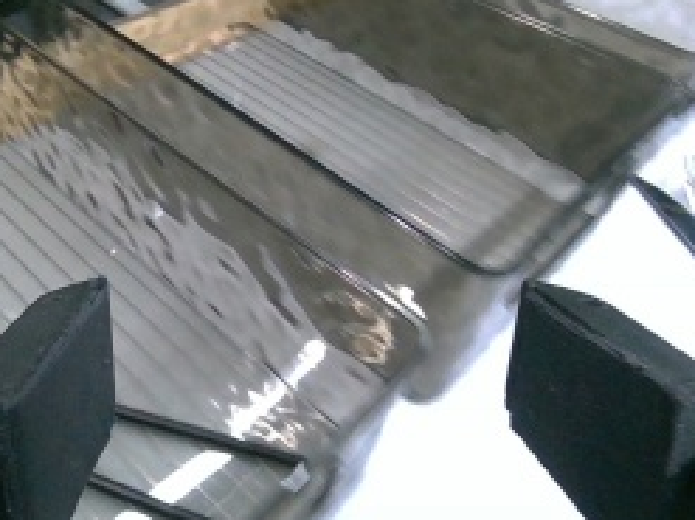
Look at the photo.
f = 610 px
Distance from camera: which is greater, point (40, 125) or point (246, 150)? Answer: point (40, 125)
What is the Euclidean distance between point (40, 125) and point (246, 150) in inches? Answer: 4.2 inches
I'd like the distance from the camera to point (310, 220). I need it in inches. Answer: 8.4 inches
Depth of point (251, 349) from the viewer in inches? Answer: 9.1 inches
How far from the camera would you say point (558, 512) is in inches? Answer: 8.5 inches
